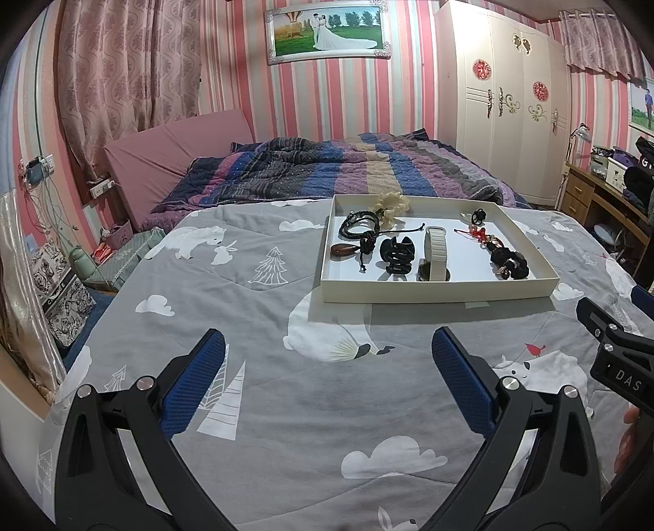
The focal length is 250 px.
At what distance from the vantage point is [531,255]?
300 mm

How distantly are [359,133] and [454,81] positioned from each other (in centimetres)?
124.3

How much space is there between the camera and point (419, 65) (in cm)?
200.4

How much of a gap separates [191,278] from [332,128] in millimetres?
2731

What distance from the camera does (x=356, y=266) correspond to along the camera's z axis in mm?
333

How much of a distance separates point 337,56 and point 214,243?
273.4 cm

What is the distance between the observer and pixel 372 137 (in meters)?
2.340

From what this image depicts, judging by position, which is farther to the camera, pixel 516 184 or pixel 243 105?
pixel 243 105

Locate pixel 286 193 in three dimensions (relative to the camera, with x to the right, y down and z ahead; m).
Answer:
(-0.192, -0.324, 1.177)

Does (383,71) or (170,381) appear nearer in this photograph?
(170,381)

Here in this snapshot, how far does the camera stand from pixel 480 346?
21.4cm

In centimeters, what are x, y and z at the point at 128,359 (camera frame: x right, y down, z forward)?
(-22.9, 11.4, 20.8)

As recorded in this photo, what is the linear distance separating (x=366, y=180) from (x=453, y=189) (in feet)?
1.472

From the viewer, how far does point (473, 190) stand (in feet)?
3.396

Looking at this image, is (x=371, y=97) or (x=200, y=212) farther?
(x=371, y=97)

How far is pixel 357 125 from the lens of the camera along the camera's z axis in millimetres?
2526

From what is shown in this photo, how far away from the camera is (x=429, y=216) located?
43.7cm

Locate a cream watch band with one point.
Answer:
[433, 253]
